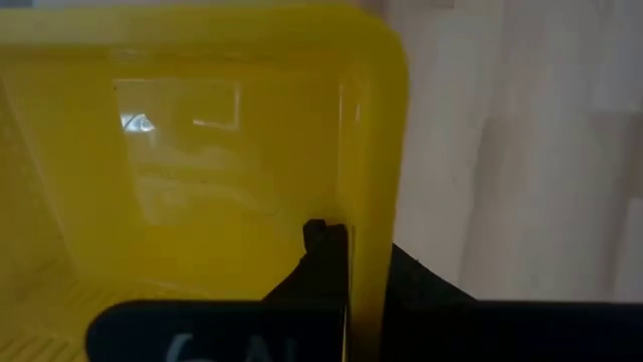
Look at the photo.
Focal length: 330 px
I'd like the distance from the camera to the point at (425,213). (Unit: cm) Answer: It's 34.6cm away.
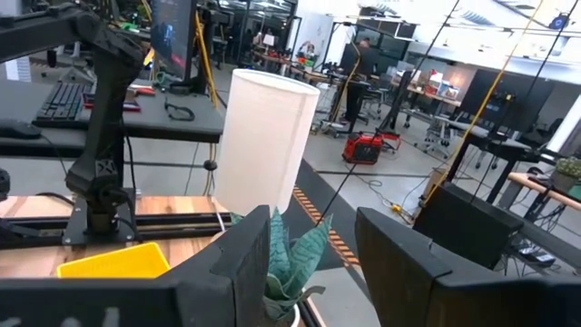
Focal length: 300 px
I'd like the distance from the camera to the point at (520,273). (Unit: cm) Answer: It's 229.5cm away.
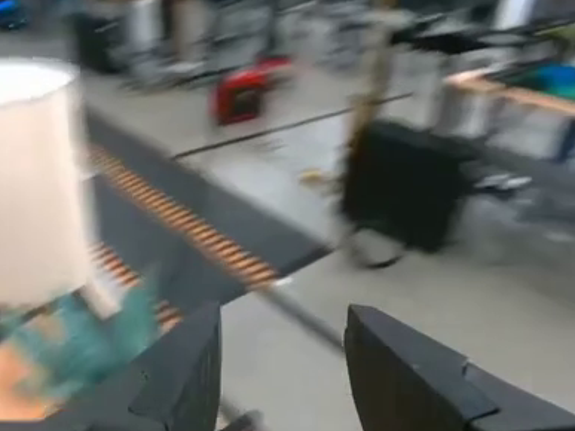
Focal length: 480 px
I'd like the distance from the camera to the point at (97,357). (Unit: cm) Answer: It's 48.4cm away.
